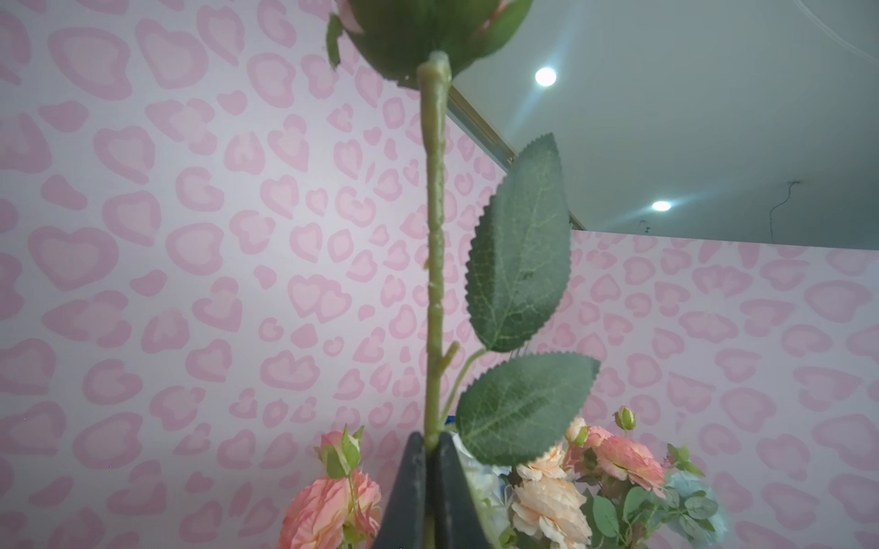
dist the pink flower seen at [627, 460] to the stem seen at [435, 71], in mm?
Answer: 464 millimeters.
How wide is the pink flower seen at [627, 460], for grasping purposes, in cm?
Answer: 4 centimeters.
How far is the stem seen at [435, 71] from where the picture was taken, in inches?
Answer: 3 inches.
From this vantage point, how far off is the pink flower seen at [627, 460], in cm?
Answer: 37 centimeters.
